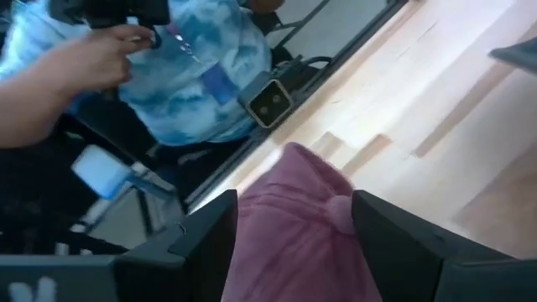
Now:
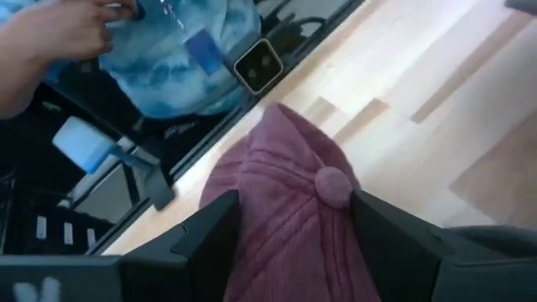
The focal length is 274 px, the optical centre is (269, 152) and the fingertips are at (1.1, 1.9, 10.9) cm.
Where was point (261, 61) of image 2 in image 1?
[272, 99]
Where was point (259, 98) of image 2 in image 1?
[270, 131]
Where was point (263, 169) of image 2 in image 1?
[278, 202]
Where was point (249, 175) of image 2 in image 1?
[265, 207]
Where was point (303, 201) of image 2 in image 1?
[315, 230]
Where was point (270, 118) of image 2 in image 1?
[286, 156]
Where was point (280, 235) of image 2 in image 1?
[293, 263]
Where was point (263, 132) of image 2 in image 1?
[278, 168]
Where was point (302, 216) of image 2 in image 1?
[314, 243]
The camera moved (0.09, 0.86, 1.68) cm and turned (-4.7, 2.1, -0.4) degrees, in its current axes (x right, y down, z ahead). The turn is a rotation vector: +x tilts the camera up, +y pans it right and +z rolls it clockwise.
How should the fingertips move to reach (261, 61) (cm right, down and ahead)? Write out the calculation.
Match in image 1: (272, 99)
Lens distortion: small
With the camera's turn undone = (272, 99) rotated by (4.7, -2.1, 0.4) degrees = (262, 75)
Disparity in y = 75 - 61 = 14 px
Pixels from centre = 75 - 152 = -77 px
Depth = (focal length × move down - pixels from centre × move ahead) / disparity = (274 × 0.86 - (-77) × 1.68) / 14 = (235.64 - (-129.36)) / 14 = 365 / 14 = 26.1 cm
Right of the camera = (x - centre x) × depth / focal length = (261 - 269) × 26.1 / 274 = -0.8 cm
Down from the camera = (y - centre y) × depth / focal length = (61 - 152) × 26.1 / 274 = -8.7 cm
Offset = (right, down, depth) - fingertips = (-0.8, -8.7, 26.1) - (1.1, 1.9, 10.9) = (-1.9, -10.6, 15.2) cm
Between the fingers? no
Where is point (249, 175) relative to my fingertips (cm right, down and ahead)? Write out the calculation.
Match in image 1: (265, 207)
Lens distortion: small
With the camera's turn undone = (265, 207) rotated by (4.7, -2.1, 0.4) degrees = (255, 184)
Disparity in y = 184 - 175 = 9 px, too small to triangulate
Estimated depth ≈ 10.7 cm
Right of the camera = (x - centre x) × depth / focal length = (249 - 269) × 10.7 / 274 = -0.8 cm
Down from the camera = (y - centre y) × depth / focal length = (175 - 152) × 10.7 / 274 = 0.9 cm
Offset = (right, down, depth) - fingertips = (-0.8, 0.9, 10.7) - (1.1, 1.9, 10.9) = (-1.9, -1.0, -0.2) cm
Between the fingers? yes
